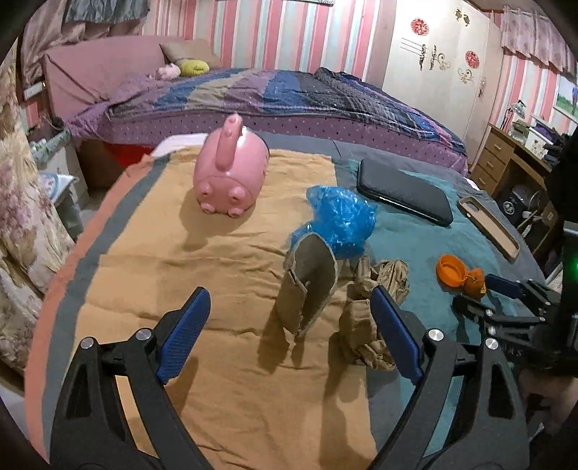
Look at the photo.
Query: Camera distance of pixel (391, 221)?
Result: 251 millimetres.
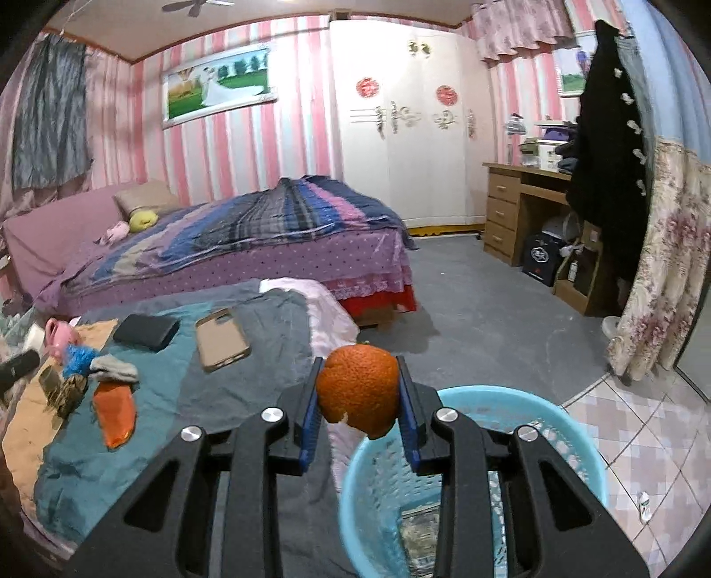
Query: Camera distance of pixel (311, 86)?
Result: 2229 millimetres.
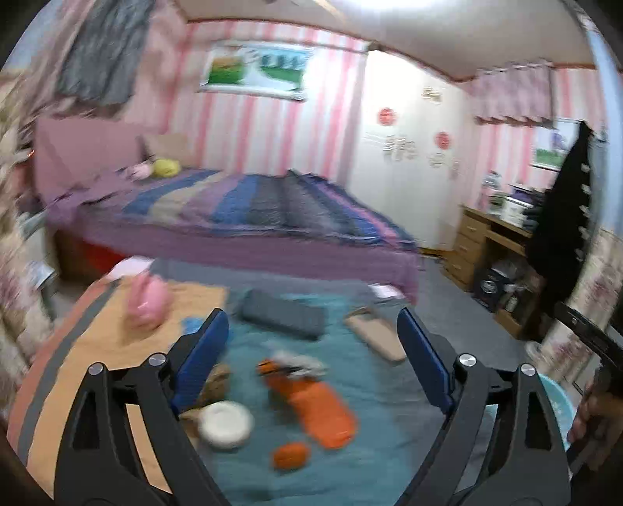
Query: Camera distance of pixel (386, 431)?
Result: 233 millimetres.
